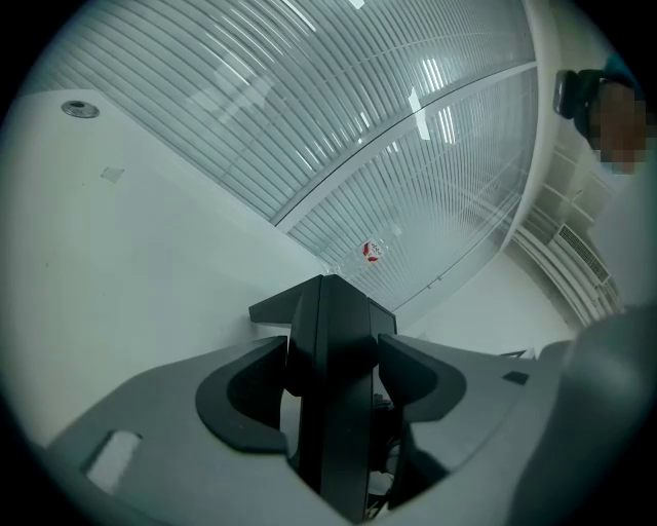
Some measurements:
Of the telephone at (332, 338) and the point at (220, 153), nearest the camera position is the telephone at (332, 338).
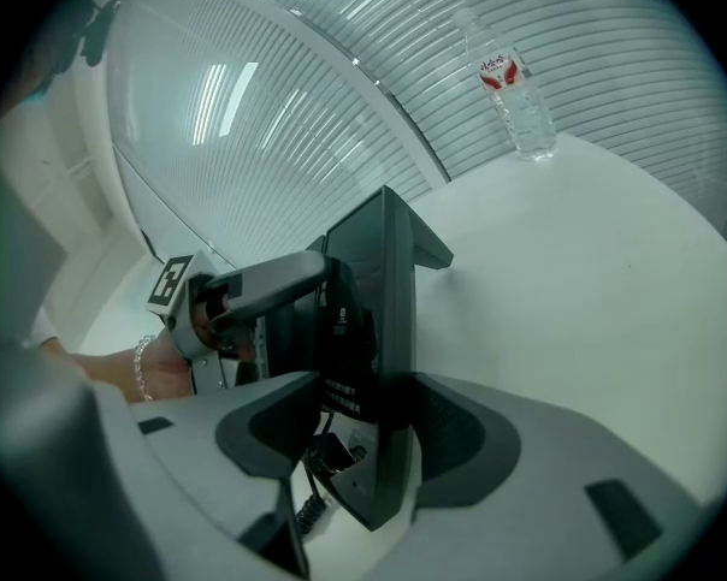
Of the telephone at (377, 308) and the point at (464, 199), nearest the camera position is the telephone at (377, 308).
